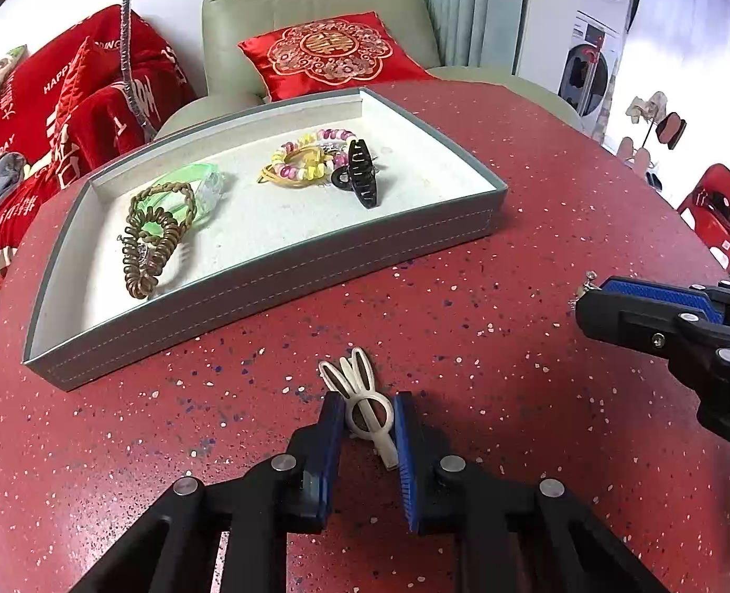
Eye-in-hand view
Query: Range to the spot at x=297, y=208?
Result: about 201 mm
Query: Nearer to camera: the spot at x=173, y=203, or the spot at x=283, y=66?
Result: the spot at x=173, y=203
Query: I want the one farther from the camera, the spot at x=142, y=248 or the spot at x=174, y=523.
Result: the spot at x=142, y=248
